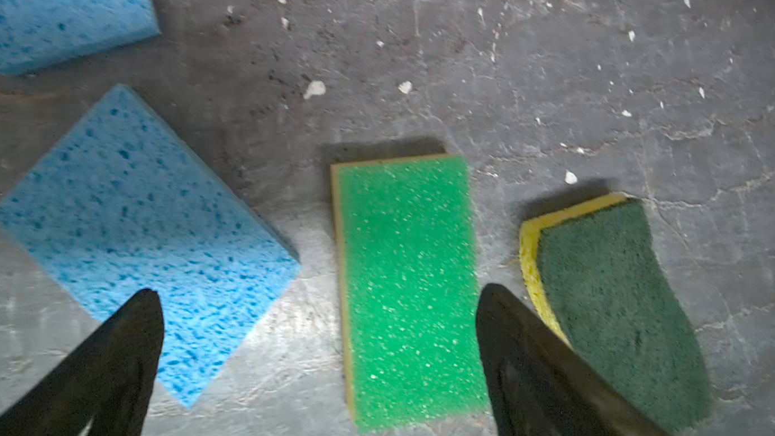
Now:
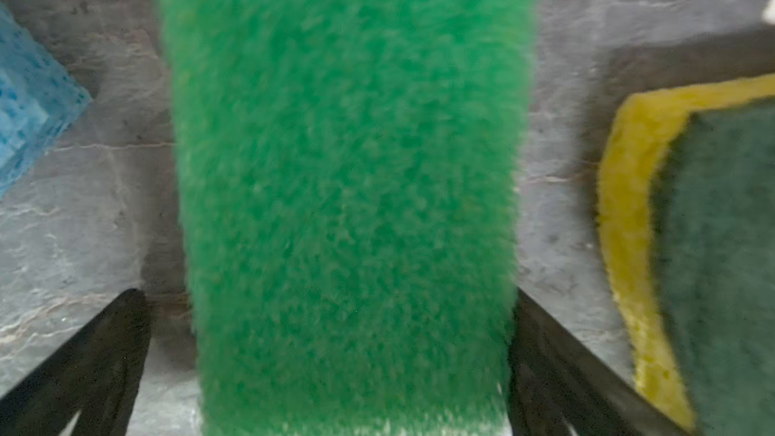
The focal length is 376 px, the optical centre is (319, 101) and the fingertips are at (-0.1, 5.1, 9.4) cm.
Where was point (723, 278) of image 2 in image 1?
[572, 297]
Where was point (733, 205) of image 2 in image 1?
[566, 265]
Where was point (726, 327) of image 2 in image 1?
[580, 320]
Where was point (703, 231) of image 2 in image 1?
[558, 278]
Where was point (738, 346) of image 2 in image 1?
[588, 328]
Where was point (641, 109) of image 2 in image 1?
[526, 229]
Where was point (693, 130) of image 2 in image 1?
[542, 236]
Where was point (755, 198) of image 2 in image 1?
[573, 261]
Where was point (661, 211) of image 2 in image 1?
[540, 272]
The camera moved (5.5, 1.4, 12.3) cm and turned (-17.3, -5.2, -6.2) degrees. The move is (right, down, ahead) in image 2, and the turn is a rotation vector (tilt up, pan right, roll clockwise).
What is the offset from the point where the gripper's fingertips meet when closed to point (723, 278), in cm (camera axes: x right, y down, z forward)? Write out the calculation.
Same point in image 1: (572, 297)
Lens distortion: small
Corrected for the turn = (572, 297) rotated by (17.3, 5.2, 6.2) degrees = (576, 202)
Shift in x = 576 − 723 = -147 px
Pixels from centre = 576 − 319 = 257 px
Depth = (focal length × move right − pixels from centre × move ahead) ÷ shift = (376 × 5.5 − 257 × 12.3) ÷ (-147) = (2068 − 3161.1) ÷ (-147) = -1093.1 ÷ (-147) = 7.4 cm
Right of the camera ≈ 8.0 cm
Down from the camera ≈ 3.3 cm
Offset = (right, down, depth) − fingertips = (8.0, 3.3, 7.4) − (-0.1, 5.1, 9.4) = (8.1, -1.8, -2.0) cm
Between the fingers? no
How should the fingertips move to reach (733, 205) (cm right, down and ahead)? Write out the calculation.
Same point in image 1: (566, 265)
Lens distortion: small
Corrected for the turn = (566, 265) rotated by (17.3, 5.2, 6.2) degrees = (579, 174)
Shift in x = 579 − 733 = -154 px
Pixels from centre = 579 − 319 = 260 px
Depth = (focal length × move right − pixels from centre × move ahead) ÷ shift = (376 × 5.5 − 260 × 12.3) ÷ (-154) = (2068 − 3198) ÷ (-154) = -1130 ÷ (-154) = 7.3 cm
Right of the camera = (x − centre x) × depth ÷ focal length = (733 − 319) × 7.3 ÷ 376 = 8.0 cm
Down from the camera = (y − centre y) × depth ÷ focal length = (205 − 101) × 7.3 ÷ 376 = 2.0 cm
Offset = (right, down, depth) − fingertips = (8.0, 2.0, 7.3) − (-0.1, 5.1, 9.4) = (8.1, -3.1, -2.1) cm
Between the fingers? no
